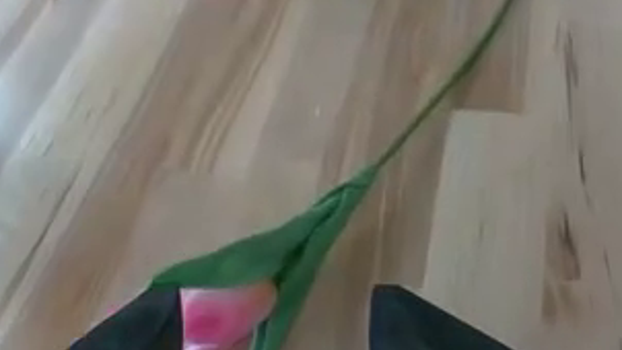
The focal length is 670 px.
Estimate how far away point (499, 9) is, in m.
0.35
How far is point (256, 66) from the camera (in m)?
0.37
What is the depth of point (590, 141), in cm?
29.2
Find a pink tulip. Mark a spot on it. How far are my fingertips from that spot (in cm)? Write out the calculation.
Where the fingertips would meet: pixel (284, 320), depth ≈ 11.0 cm
Pink tulip: pixel (223, 318), depth ≈ 24.8 cm
Forward = object depth − fingertip depth = 24.8 − 11.0 = 13.8 cm
Right of the fingertips ≈ -1.0 cm
Down from the fingertips ≈ 2.3 cm
Distance = √(forward² + right² + down²) = √(13.8² + (-1.0)² + 2.3²) = 14.0 cm
